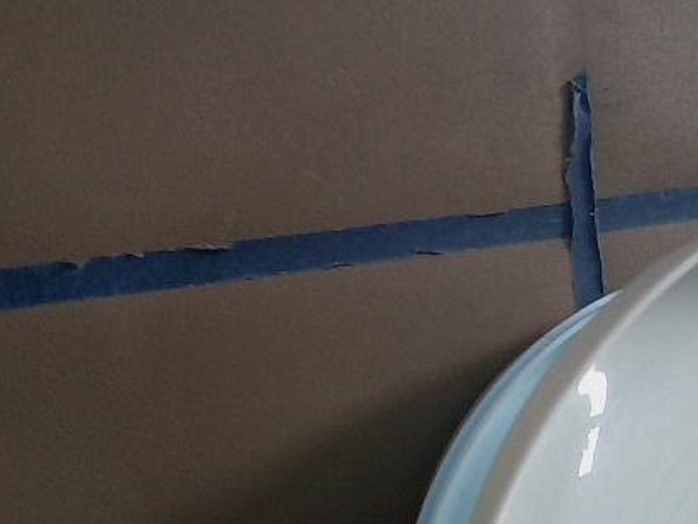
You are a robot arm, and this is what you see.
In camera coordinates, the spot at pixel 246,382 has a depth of 0.20m.
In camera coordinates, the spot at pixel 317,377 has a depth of 0.21m.
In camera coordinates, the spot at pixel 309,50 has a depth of 0.20m.
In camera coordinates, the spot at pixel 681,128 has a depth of 0.23m.
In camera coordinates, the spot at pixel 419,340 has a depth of 0.21m.
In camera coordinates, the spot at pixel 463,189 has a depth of 0.21m.
